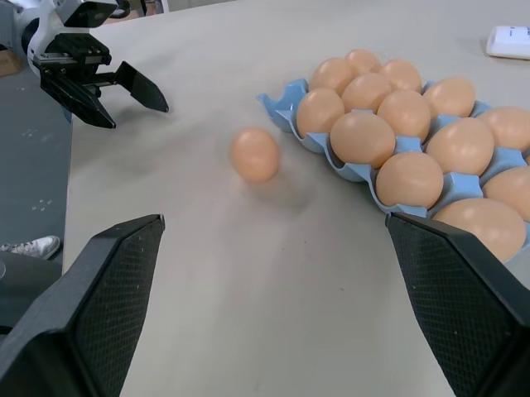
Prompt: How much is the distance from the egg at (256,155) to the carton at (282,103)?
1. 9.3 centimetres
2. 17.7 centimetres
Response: 1. 9.3 centimetres

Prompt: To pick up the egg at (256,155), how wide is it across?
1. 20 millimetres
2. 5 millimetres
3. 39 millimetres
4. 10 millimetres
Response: 3. 39 millimetres

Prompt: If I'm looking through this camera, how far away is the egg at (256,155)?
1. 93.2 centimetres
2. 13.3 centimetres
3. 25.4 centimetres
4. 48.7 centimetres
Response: 3. 25.4 centimetres

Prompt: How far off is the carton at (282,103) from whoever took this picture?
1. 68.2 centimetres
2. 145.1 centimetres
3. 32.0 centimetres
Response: 3. 32.0 centimetres

